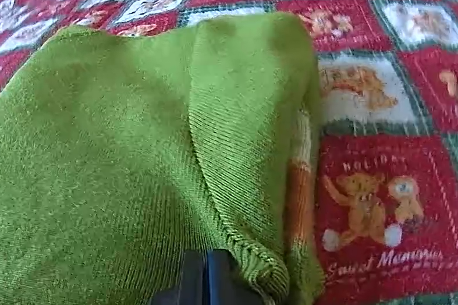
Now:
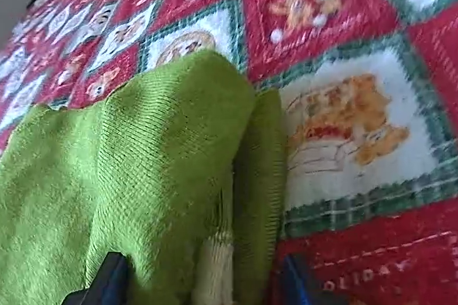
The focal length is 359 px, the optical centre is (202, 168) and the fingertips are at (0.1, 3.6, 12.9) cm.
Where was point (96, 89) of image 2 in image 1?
[129, 35]
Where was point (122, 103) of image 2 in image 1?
[214, 26]
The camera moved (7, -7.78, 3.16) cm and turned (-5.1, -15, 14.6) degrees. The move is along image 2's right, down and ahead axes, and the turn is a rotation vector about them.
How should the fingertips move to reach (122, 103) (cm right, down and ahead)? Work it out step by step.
In image 1: (214, 26)
Lens distortion: small
With the camera's turn undone = (214, 26) rotated by (5.1, 15, -14.6) degrees = (269, -28)
Shift in x = 269 - 122 = 147 px
Pixels from centre = 269 - 202 = 67 px
Depth = (focal length * move right - pixels from centre * move ahead) / shift = (359 * 7 - 67 * 3.16) / 147 = (2513 - 211.72) / 147 = 2301.28 / 147 = 15.7 cm
Right of the camera = (x - centre x) * depth / focal length = (122 - 202) * 15.7 / 359 = -3.5 cm
Down from the camera = (y - centre y) * depth / focal length = (103 - 168) * 15.7 / 359 = -2.8 cm
From the fingertips = (right, down, depth) - fingertips = (-3.5, -2.8, 15.7) - (0.1, 3.6, 12.9) = (-3.6, -6.4, 2.8) cm
If I closed now, would that point be between the fingertips? no
